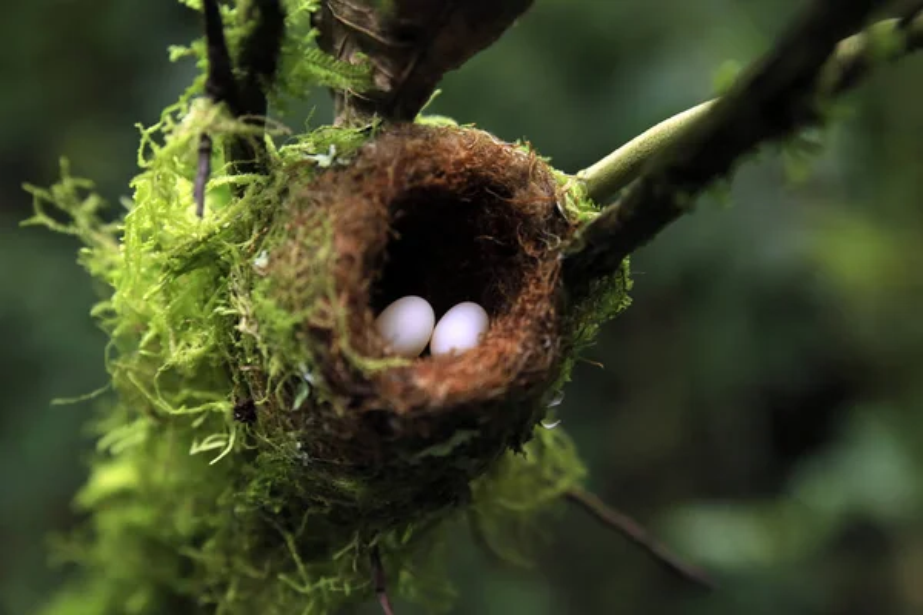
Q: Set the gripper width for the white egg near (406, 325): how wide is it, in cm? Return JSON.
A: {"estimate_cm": 0.9}
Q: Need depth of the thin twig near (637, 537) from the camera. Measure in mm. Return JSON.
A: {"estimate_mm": 285}
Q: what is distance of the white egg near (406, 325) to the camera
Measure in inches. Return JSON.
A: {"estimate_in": 8.7}
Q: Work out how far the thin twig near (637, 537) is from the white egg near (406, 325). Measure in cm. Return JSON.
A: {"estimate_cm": 9.1}
